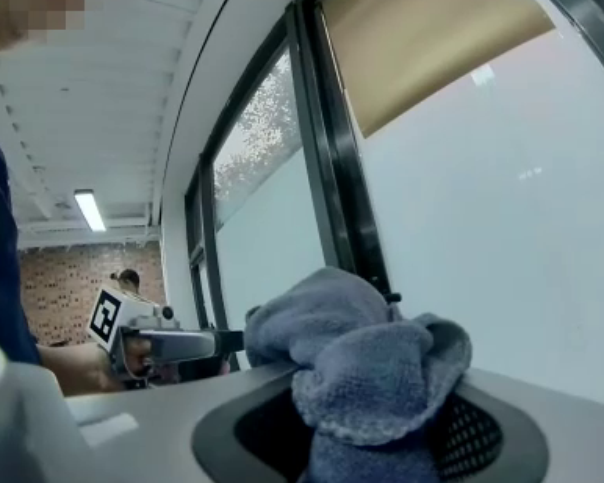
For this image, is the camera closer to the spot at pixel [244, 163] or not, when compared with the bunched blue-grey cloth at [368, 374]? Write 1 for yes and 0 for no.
0
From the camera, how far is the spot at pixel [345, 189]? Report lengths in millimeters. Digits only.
719
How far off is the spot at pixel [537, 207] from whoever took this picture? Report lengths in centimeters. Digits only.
30.2
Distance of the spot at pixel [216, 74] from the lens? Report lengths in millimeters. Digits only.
1450
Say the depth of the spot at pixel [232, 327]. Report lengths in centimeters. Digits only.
190.0
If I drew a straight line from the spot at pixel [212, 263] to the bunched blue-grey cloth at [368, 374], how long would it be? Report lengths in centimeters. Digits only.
217.7
